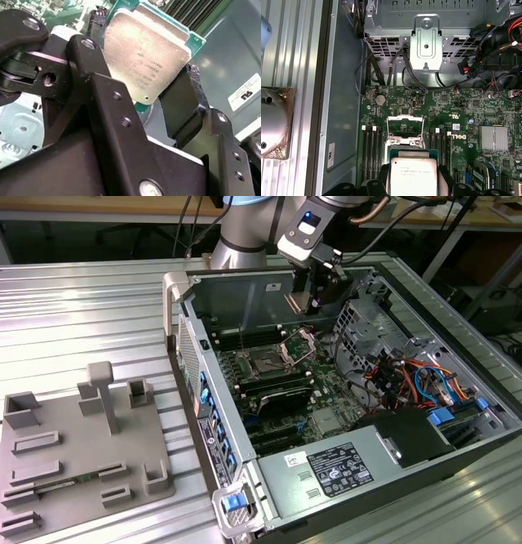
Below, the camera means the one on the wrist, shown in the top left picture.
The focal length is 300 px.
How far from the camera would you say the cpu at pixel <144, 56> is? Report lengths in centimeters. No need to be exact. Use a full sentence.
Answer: From where the picture was taken, the cpu at pixel <144, 56> is about 15 cm away.
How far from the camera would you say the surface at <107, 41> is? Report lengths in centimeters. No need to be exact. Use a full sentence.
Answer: From where the picture was taken, the surface at <107, 41> is about 15 cm away.
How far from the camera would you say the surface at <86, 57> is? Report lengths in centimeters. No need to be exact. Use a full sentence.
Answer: From where the picture was taken, the surface at <86, 57> is about 11 cm away.
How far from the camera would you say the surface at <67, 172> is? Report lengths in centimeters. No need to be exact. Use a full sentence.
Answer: From where the picture was taken, the surface at <67, 172> is about 7 cm away.
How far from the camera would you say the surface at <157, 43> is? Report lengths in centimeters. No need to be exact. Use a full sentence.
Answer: From where the picture was taken, the surface at <157, 43> is about 15 cm away.
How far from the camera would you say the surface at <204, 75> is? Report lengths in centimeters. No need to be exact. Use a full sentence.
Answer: From where the picture was taken, the surface at <204, 75> is about 28 cm away.
